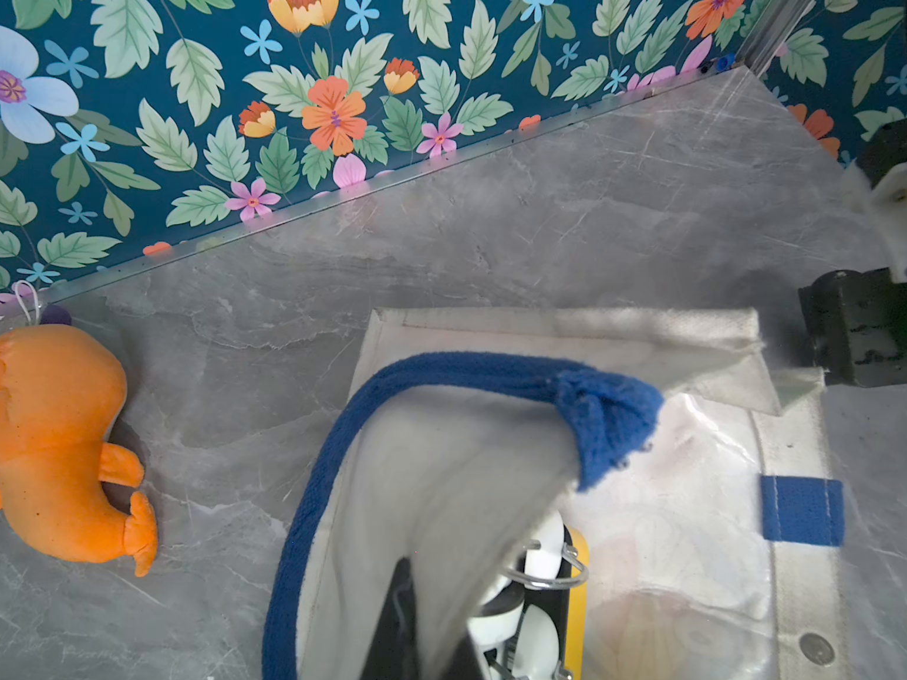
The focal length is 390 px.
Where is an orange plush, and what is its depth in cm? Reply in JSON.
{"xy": [34, 402], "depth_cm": 31.7}
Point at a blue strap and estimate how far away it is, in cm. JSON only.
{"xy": [801, 502], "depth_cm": 31.0}
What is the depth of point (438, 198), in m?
0.48
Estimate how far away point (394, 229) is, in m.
0.47
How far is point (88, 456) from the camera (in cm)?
34.3
